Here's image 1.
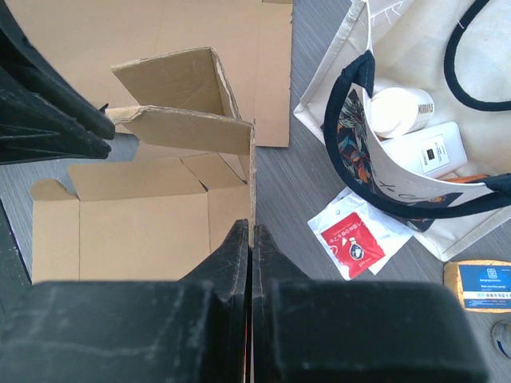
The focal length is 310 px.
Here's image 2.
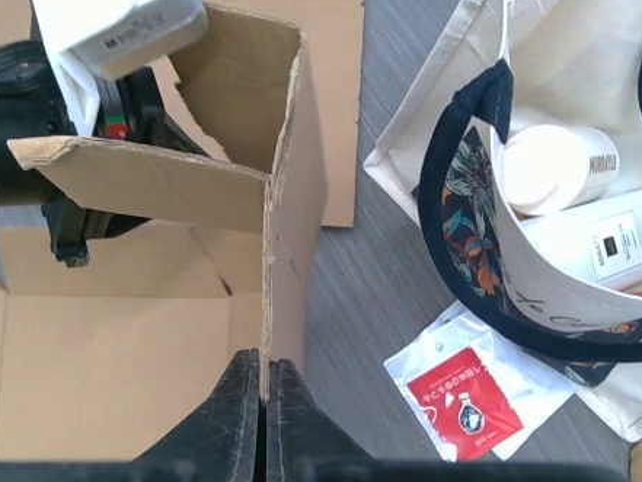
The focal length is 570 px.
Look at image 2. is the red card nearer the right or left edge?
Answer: right
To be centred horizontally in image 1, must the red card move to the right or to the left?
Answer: left
